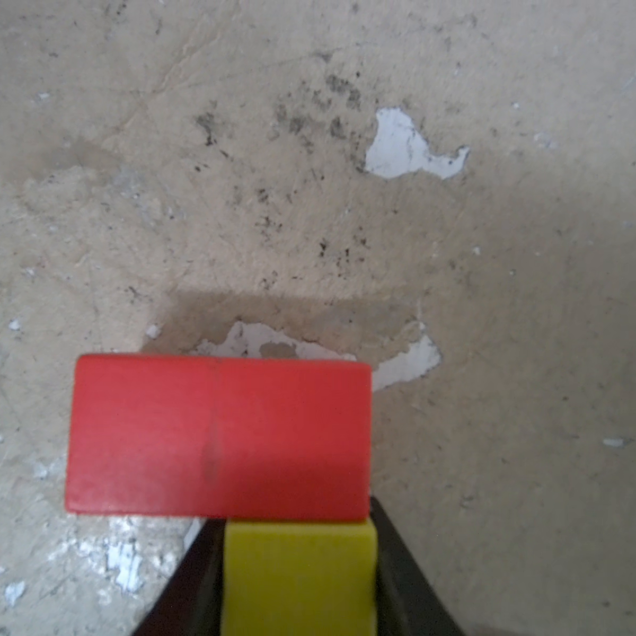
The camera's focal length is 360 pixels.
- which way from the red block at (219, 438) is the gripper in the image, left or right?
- Right.
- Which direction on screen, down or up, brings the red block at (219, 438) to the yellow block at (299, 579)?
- Down.
